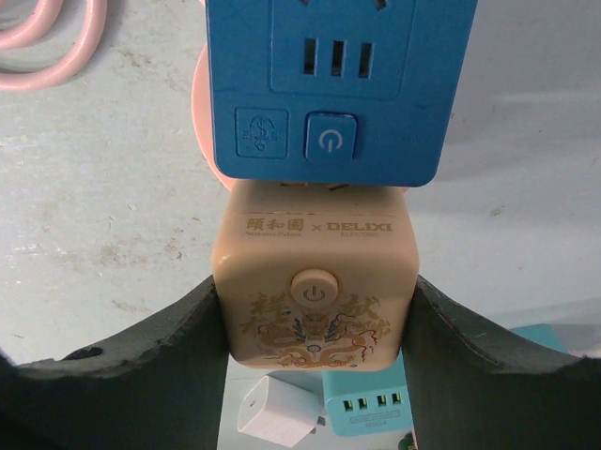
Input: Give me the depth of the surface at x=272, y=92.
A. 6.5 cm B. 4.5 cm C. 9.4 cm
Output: C
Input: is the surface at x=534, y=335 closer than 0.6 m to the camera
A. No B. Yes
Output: B
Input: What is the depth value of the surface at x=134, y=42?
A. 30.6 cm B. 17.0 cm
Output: B
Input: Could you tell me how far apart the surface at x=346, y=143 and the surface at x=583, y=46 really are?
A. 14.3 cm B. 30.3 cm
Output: A
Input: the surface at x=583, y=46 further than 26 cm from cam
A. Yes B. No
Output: B
